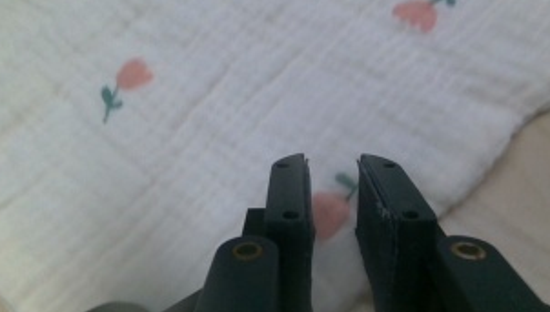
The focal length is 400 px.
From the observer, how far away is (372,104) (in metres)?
0.130

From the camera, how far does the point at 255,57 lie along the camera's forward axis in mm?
151

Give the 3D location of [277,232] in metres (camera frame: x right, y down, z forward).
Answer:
(0.001, 0.014, 0.073)

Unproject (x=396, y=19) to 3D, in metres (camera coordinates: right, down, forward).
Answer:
(0.045, -0.051, 0.145)

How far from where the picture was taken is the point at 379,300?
0.076 meters

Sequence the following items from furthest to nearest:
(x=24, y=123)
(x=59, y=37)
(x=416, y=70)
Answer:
(x=59, y=37)
(x=24, y=123)
(x=416, y=70)

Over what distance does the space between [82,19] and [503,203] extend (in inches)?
7.18

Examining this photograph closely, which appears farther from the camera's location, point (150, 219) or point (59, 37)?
point (59, 37)

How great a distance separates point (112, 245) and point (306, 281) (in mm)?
76

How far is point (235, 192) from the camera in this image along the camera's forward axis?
12.5 cm

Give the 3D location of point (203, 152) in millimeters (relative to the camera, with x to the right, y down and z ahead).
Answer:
(-24, -1, 135)

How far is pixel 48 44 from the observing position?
0.179 m

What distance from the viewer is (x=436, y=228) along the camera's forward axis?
0.069 m

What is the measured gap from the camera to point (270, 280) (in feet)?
0.202

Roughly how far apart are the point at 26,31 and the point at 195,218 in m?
0.131

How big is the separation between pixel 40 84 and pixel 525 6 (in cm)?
18.8

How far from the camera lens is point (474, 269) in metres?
0.061

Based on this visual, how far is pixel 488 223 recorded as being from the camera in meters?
0.104

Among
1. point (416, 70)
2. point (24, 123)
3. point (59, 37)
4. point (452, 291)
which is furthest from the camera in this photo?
point (59, 37)

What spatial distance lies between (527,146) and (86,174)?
0.143 meters

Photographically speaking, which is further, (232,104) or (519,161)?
(232,104)

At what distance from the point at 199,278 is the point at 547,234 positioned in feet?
0.296

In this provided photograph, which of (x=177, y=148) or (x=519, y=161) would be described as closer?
(x=519, y=161)
